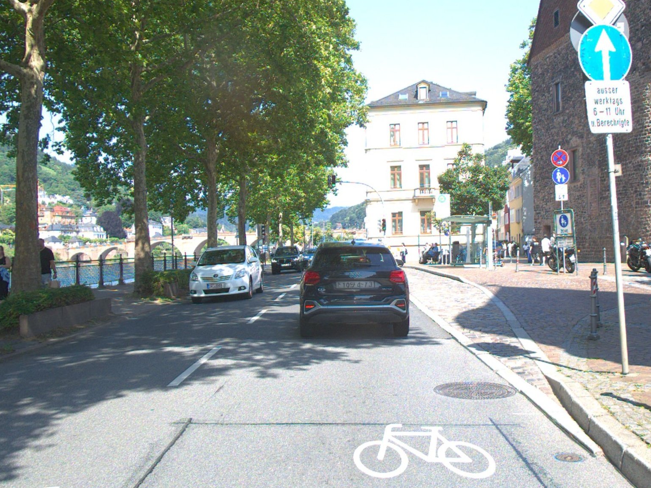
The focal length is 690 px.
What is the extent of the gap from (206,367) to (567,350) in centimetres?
461

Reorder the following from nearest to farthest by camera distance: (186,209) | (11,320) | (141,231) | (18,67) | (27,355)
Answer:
(27,355)
(11,320)
(18,67)
(141,231)
(186,209)

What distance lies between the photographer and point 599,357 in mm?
8139

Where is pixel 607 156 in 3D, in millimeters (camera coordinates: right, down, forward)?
(16577, -4895, 39640)

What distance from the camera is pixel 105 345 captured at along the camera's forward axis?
11953 mm

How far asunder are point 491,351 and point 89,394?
5038 mm

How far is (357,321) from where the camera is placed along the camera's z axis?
10413 mm

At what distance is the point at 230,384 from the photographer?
291 inches

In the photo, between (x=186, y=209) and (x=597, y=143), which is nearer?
(x=597, y=143)

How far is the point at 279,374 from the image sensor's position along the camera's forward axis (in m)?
7.97

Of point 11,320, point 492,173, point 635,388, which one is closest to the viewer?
point 635,388

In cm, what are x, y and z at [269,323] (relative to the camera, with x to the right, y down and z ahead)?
(-105, 145, 1317)

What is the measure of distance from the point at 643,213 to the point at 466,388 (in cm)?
3282

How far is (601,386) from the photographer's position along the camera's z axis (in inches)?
244

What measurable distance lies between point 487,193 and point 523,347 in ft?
100

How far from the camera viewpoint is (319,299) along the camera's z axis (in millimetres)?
10376

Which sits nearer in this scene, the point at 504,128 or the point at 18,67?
the point at 18,67

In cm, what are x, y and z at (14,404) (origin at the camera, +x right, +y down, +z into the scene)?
(-318, 157, 722)

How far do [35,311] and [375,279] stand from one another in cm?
671

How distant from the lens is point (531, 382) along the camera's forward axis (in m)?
7.19

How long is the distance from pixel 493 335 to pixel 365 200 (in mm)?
55018

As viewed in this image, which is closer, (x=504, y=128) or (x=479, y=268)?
(x=479, y=268)

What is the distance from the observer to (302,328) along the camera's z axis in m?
12.4
